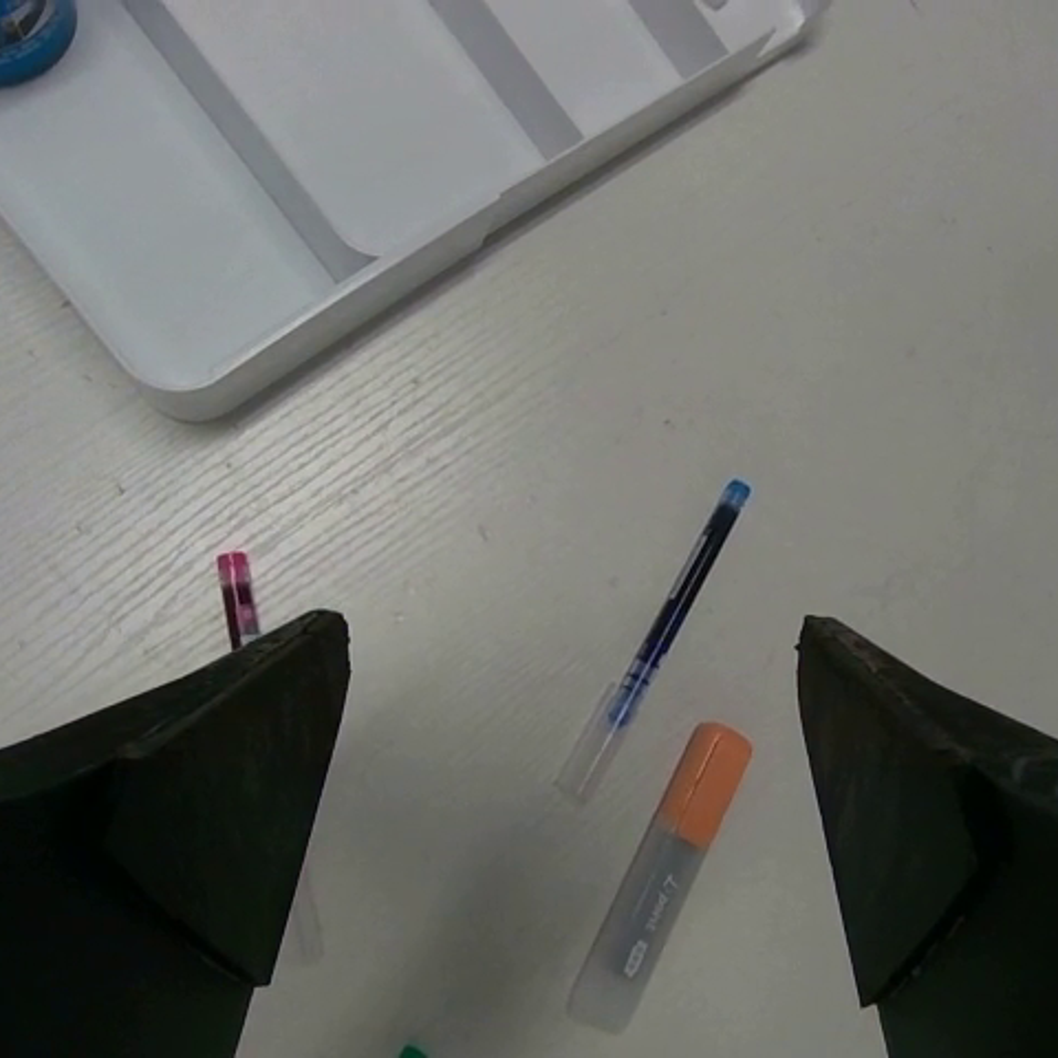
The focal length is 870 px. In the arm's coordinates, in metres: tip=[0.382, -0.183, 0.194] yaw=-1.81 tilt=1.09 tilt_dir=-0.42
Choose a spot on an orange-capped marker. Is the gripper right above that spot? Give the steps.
Orange-capped marker: pixel (664, 871)
Spot straight below the gripper: (433, 664)
Gap right in the picture ≈ 0.089 m
Gap up in the picture ≈ -0.077 m
Picture right, in the arm's axes = (cos(yaw), sin(yaw)) = (cos(-1.81), sin(-1.81)) = (-0.237, -0.972)
Picture up, in the arm's axes = (-sin(yaw), cos(yaw)) = (0.972, -0.237)
Move = gap right × picture right + gap up × picture up = 0.089 × (-0.237, -0.972) + (-0.077) × (0.972, -0.237) = (-0.096, -0.068) m
Goal = tip + move = (0.382, -0.183) + (-0.096, -0.068) = (0.286, -0.251) m
Length of the move = √((-0.096)² + (-0.068)²) = 0.118 m
Lined up (within 0.02 m)? 0.118 ≥ 0.02, so no
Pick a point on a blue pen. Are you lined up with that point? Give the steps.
Blue pen: pixel (671, 629)
Spot straight below the gripper: (433, 664)
Gap right in the picture ≈ 0.092 m
Gap up in the picture ≈ 0.015 m
Picture right, in the arm's axes = (cos(yaw), sin(yaw)) = (cos(-1.81), sin(-1.81)) = (-0.237, -0.972)
Picture up, in the arm's axes = (-sin(yaw), cos(yaw)) = (0.972, -0.237)
Move = gap right × picture right + gap up × picture up = 0.092 × (-0.237, -0.972) + 0.015 × (0.972, -0.237) = (-0.007, -0.093) m
Goal = tip + move = (0.382, -0.183) + (-0.007, -0.093) = (0.375, -0.276) m
Length of the move = √((-0.007)² + (-0.093)²) = 0.093 m
Lined up (within 0.02 m)? 0.093 ≥ 0.02, so no
